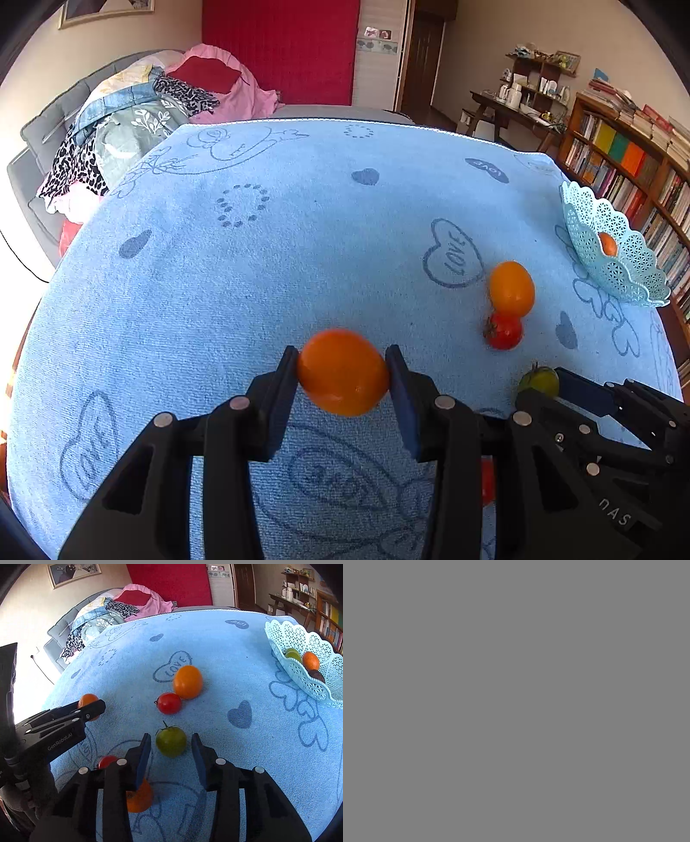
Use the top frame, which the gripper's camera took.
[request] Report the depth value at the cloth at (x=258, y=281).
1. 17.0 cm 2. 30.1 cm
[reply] 1. 17.0 cm
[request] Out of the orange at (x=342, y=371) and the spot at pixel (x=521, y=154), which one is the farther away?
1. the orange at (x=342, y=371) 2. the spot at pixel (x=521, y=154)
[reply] 2. the spot at pixel (x=521, y=154)
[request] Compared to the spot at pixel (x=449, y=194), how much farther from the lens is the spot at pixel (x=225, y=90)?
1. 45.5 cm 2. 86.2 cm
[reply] 2. 86.2 cm
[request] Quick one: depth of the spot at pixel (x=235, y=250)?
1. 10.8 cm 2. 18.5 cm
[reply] 2. 18.5 cm
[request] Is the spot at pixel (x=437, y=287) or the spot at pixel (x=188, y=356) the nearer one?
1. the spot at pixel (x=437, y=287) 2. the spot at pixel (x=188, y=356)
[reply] 2. the spot at pixel (x=188, y=356)
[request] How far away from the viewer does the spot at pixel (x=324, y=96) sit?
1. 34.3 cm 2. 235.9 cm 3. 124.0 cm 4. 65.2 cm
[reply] 2. 235.9 cm
